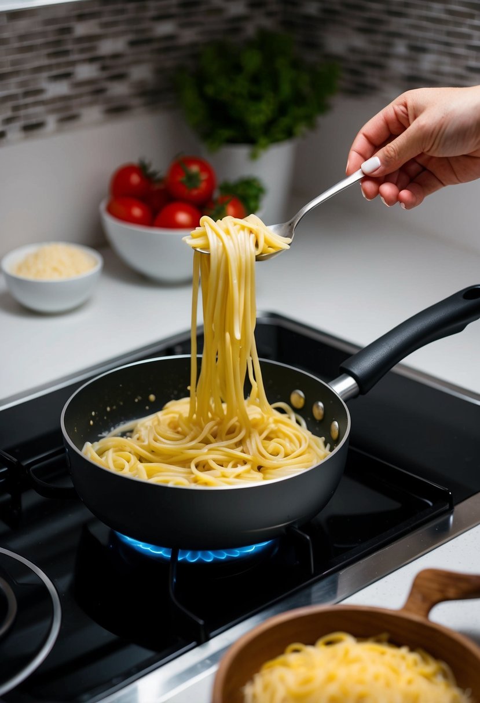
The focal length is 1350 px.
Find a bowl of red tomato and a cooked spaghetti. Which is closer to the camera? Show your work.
Bowl of red tomato: at (166, 214), depth ≈ 136.7 cm
Cooked spaghetti: at (218, 390), depth ≈ 109.6 cm
Compare the depths: 109.6 < 136.7
Closer to the camera: cooked spaghetti
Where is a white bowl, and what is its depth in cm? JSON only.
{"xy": [150, 249], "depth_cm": 135.0}
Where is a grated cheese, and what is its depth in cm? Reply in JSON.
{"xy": [55, 262], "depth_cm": 131.2}
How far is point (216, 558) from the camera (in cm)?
102.1
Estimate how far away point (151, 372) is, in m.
1.157
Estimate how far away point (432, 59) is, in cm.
144.2
